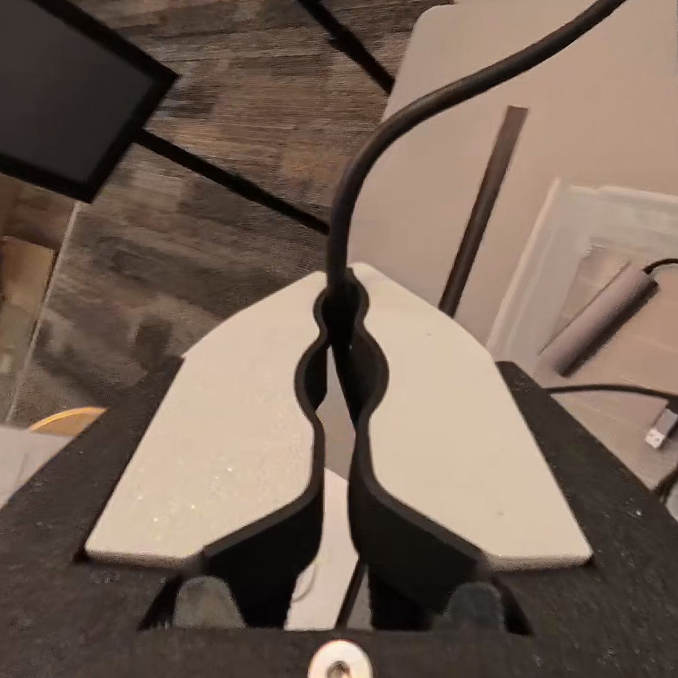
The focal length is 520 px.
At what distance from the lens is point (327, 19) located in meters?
0.819

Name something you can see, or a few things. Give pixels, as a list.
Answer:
- black cable (500,69)

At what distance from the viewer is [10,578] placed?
2.48 inches

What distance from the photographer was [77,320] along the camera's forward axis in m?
2.382

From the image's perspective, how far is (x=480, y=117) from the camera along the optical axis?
1.809ft

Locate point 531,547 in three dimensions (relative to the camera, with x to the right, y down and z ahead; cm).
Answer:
(2.4, 2.5, 6.6)

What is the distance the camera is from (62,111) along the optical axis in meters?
0.694

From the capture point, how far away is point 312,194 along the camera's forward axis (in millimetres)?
1640

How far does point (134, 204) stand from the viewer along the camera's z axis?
2250 mm

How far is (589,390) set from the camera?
1.489 feet

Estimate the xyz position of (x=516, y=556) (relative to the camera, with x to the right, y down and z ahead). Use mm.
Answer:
(22, 26, 66)
